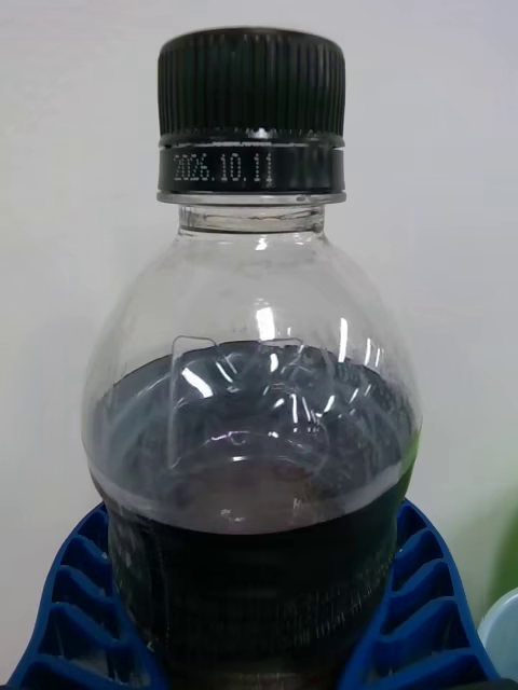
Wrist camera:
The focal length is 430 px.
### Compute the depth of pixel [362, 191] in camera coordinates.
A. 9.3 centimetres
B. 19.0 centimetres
B.

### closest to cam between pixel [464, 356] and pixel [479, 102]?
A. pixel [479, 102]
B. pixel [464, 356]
A.

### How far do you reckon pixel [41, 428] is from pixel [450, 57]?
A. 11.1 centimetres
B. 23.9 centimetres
B.

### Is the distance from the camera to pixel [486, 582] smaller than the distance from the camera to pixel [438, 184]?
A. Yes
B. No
B.

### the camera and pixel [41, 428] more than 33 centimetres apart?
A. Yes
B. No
B.

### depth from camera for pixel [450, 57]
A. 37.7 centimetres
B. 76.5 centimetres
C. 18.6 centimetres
C.

